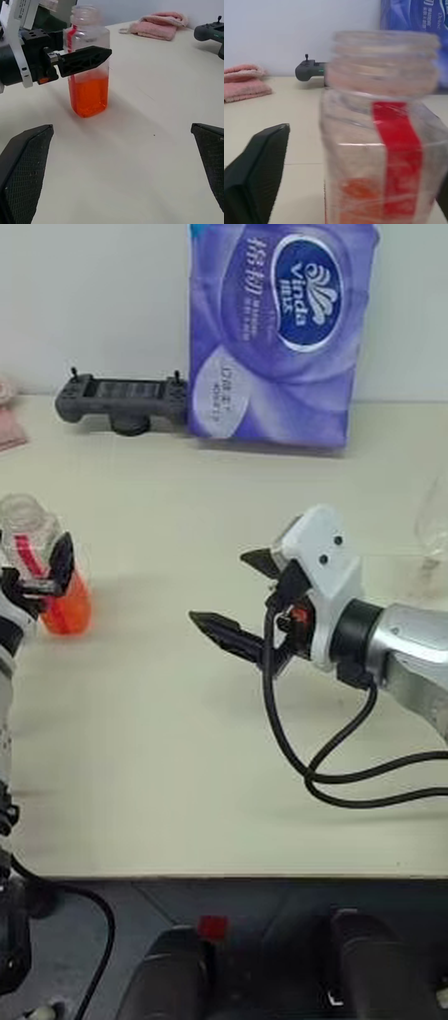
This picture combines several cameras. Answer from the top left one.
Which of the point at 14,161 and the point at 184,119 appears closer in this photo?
the point at 14,161

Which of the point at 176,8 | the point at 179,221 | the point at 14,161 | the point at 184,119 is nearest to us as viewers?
the point at 14,161

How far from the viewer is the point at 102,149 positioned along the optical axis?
0.277 m

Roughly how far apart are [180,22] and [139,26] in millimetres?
138

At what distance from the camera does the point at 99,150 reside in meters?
0.276

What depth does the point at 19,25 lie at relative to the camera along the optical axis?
0.674ft

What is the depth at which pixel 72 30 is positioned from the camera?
0.846 ft

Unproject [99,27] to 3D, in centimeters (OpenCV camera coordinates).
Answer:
(-1.7, -10.9, 26.5)

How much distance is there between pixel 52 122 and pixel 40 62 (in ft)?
0.342

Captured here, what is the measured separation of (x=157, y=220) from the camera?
0.687 ft

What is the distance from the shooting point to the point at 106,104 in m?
0.341

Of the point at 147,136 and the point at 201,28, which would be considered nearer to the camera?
the point at 147,136

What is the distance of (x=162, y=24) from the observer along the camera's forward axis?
656 millimetres

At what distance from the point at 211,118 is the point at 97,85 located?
7.47 inches

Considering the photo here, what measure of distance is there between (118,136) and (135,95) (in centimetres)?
11.1

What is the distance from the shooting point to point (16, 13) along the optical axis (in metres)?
0.199

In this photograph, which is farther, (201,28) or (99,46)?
(201,28)

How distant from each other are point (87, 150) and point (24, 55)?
141 mm

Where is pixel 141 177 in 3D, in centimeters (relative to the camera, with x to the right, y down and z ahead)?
(3.5, 7.8, 24.7)

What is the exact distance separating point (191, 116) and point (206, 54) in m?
0.278

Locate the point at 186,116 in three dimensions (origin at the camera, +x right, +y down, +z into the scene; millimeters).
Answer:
(121, 7, 341)

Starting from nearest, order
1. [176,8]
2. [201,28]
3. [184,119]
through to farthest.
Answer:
[184,119] → [201,28] → [176,8]

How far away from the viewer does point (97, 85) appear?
1.012 feet
